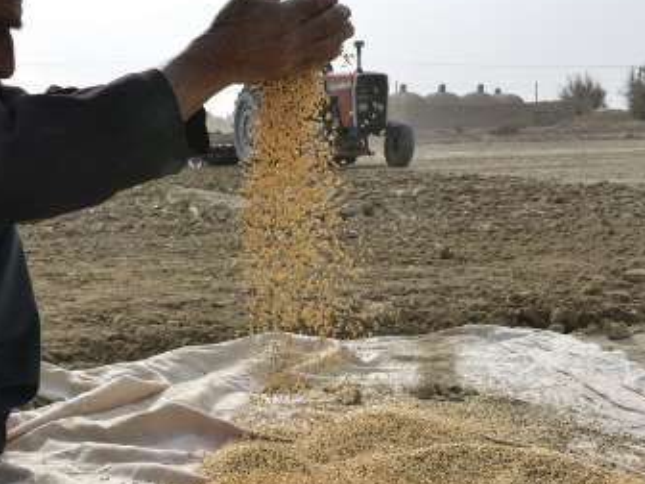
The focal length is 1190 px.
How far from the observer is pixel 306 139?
2.78 meters

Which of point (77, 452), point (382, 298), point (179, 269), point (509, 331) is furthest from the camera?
point (179, 269)

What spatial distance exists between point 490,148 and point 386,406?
2111 cm

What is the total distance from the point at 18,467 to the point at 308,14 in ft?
3.59

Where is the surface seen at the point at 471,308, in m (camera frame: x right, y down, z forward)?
(0.51, 0.23, 4.20)

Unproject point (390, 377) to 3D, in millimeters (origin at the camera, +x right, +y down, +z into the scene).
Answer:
(191, 381, 3364)

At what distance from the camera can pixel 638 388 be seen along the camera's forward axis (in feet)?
10.4

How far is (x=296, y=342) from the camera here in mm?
3568

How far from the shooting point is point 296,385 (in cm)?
325

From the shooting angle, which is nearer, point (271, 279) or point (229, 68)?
point (229, 68)

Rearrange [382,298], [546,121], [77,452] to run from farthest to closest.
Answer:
[546,121]
[382,298]
[77,452]

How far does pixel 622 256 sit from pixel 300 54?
3638 mm

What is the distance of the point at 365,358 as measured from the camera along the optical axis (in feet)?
11.6

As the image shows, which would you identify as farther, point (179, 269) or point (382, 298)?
point (179, 269)

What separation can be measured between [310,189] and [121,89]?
3.20 ft

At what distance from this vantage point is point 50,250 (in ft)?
21.2

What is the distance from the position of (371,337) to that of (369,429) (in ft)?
3.85

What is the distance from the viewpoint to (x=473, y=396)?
3209mm

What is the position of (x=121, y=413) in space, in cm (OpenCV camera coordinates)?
(-50, 42, 290)

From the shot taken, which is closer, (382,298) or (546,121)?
(382,298)

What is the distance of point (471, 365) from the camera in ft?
11.4

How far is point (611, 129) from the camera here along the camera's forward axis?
3467cm

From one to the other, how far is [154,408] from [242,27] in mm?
1110
